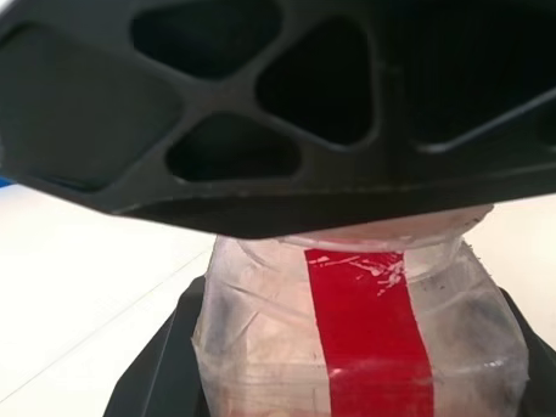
Estimate the distance that separates the spot at column 4, row 401 and the spot at column 540, row 415. Measure in inches. Reply in plain English.
Answer:
approx 10.2 in
In terms of distance from the camera, by what margin does the spot at column 68, row 393 exceed the spot at column 540, row 415? Measure in inches. Reply in plain English.
Answer:
Estimated 7.4 in.
Compute the depth of the spot at column 54, row 191 in camera coordinates. Measure in inches. Reply in plain English.
Answer:
The spot at column 54, row 191 sits about 2.5 in away.
The spot at column 68, row 393 to the spot at column 402, row 292, how far? Measure in inches. Reply in plain English.
Answer:
Close to 9.4 in.
depth from camera for the spot at column 57, row 338
Measure in inches. Reply in plain English.
Answer:
Its depth is about 11.1 in.
Determine whether the spot at column 499, row 412 or the spot at column 4, row 401 is closer to the camera. Reply in plain English.
Answer:
It looks like the spot at column 499, row 412 is nearer.
how far away is the spot at column 402, row 292 from the camera in this shot
Measure in inches. Reply in plain English.
Answer:
2.4 in or so.
